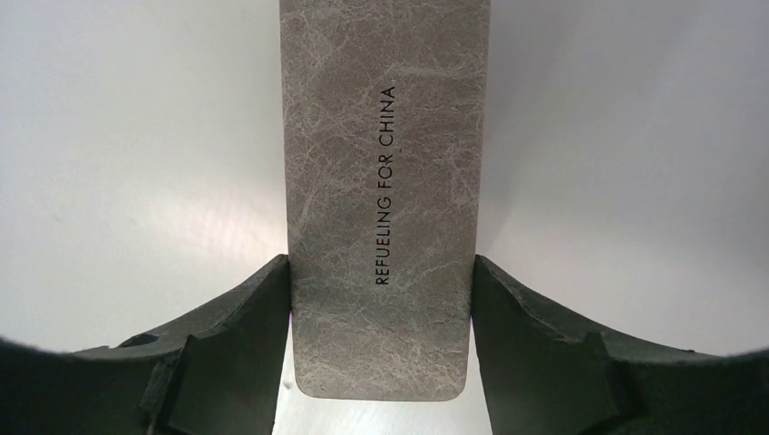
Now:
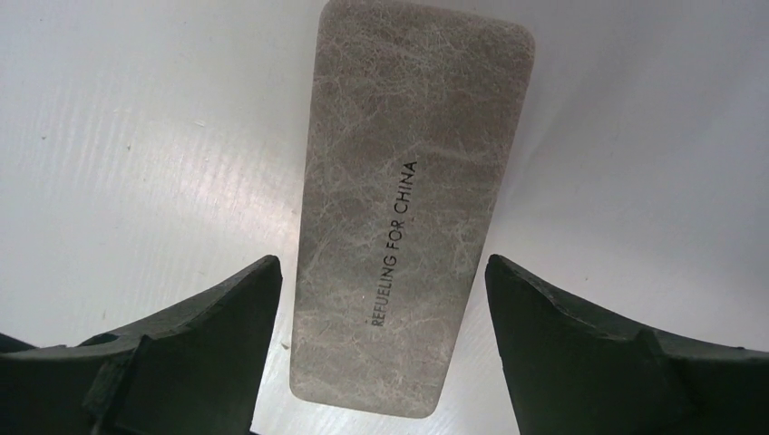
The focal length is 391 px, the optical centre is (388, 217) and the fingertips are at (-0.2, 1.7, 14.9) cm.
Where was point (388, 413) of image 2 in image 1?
[411, 399]
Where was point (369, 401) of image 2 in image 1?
[388, 386]
